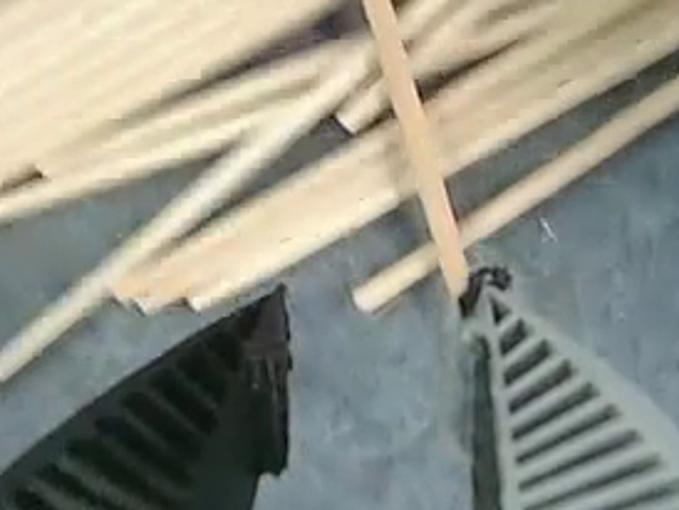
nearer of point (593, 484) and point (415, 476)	point (593, 484)
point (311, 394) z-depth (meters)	0.26
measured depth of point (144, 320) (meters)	0.26
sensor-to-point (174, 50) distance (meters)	0.24
